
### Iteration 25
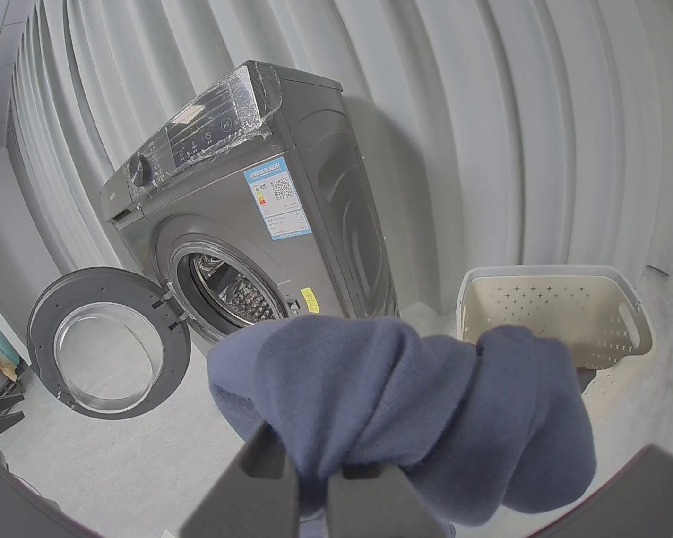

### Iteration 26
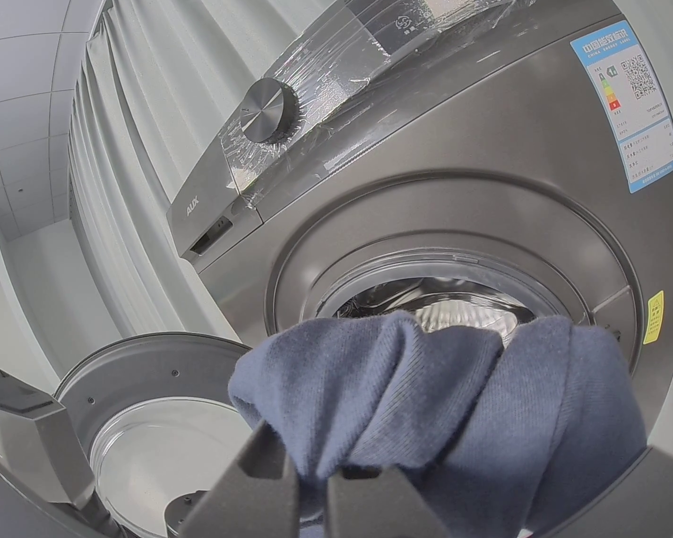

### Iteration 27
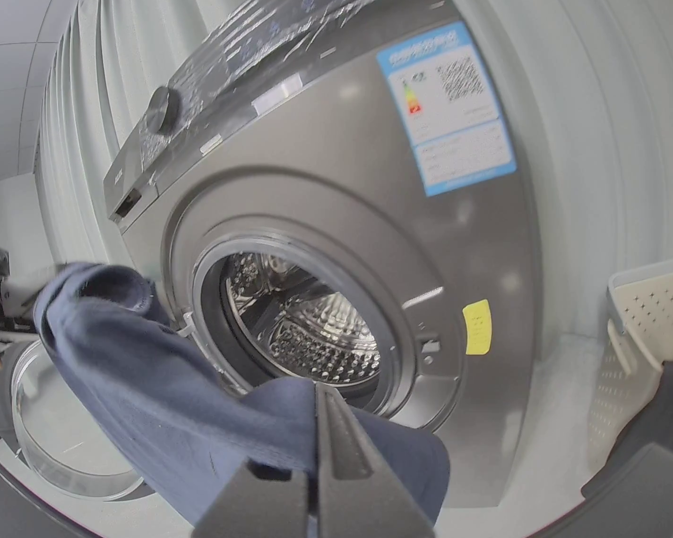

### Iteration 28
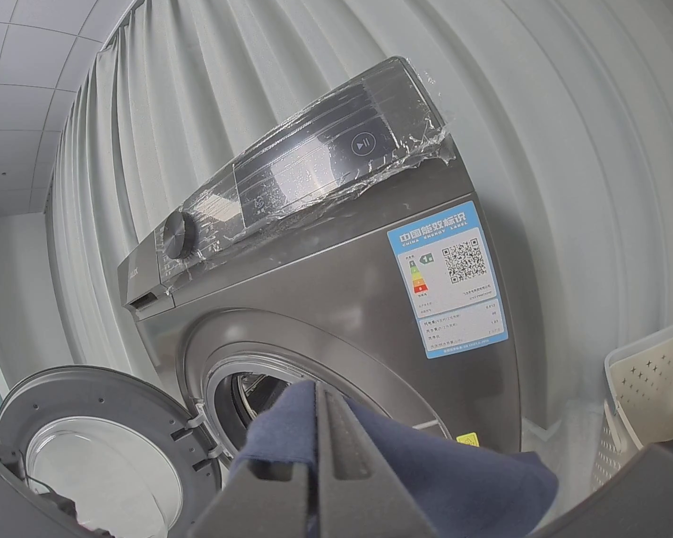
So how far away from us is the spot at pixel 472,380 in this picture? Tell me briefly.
Somewhere near 0.187 metres.
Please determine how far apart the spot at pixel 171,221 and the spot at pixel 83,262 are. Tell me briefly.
Straight line: 1.562 metres.
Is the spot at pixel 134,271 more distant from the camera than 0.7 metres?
no
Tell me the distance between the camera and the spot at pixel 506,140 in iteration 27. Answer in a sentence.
It's 0.138 metres away.
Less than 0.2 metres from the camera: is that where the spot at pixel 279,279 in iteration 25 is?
no
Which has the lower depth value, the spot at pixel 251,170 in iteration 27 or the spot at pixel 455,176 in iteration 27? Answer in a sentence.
It's the spot at pixel 455,176 in iteration 27.
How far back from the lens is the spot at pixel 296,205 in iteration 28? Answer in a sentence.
It's about 0.195 metres away.
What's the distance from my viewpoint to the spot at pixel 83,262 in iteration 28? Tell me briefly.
Around 1.045 metres.
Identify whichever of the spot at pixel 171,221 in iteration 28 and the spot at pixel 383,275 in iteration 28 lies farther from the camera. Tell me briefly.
The spot at pixel 171,221 in iteration 28.
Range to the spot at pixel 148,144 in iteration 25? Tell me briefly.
0.321 metres.
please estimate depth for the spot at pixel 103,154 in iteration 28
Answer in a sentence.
The camera is 0.940 metres from the spot at pixel 103,154 in iteration 28.
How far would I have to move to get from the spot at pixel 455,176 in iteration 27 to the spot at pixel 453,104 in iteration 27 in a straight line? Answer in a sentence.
It's about 0.050 metres.
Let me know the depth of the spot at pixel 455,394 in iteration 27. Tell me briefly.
Estimated at 0.239 metres.
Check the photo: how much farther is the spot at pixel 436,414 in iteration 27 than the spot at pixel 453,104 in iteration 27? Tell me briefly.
By about 0.121 metres.
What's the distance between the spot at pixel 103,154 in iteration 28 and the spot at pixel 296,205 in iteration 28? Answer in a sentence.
It's about 1.614 metres.
